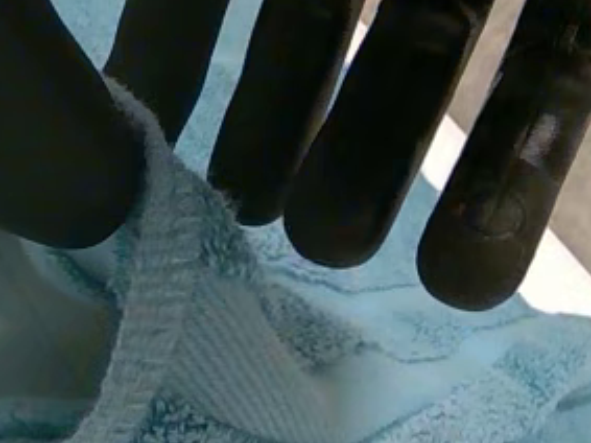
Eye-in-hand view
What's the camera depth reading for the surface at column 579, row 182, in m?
0.669 metres
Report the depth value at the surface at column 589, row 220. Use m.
0.665 metres
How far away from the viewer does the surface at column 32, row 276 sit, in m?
0.206 metres
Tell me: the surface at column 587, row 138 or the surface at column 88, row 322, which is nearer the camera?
The surface at column 88, row 322
